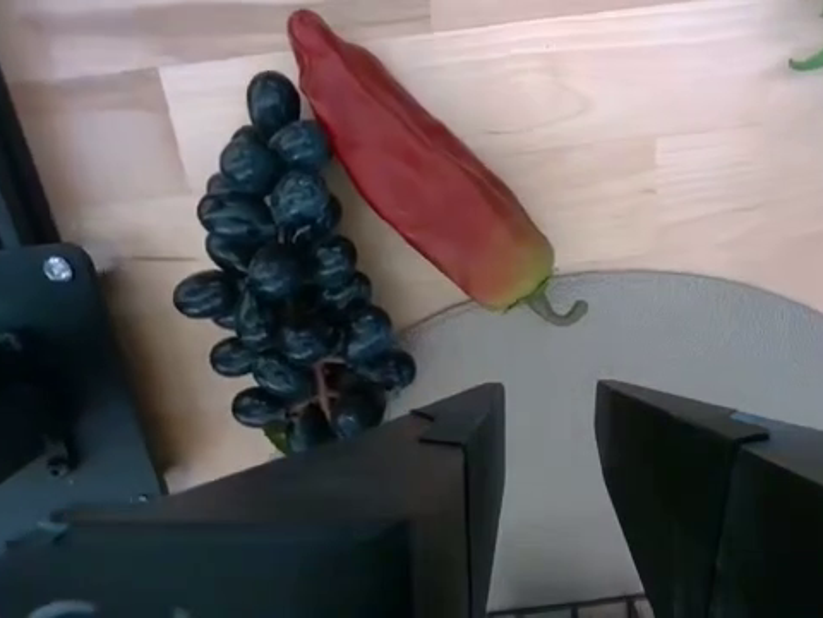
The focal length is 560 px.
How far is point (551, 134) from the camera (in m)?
0.218
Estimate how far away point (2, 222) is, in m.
0.203
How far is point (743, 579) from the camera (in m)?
0.061
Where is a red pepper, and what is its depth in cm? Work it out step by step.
Pixel: (422, 179)
Edge pixels: (295, 57), (569, 324)
Size in the image = sqrt((569 - 295)**2 + (324 - 57)**2) = 383 px
Actual size ~ 14.6 cm
Depth = focal length * actual size / size in the image = 560 * 14.6 / 383 = 21.3 cm
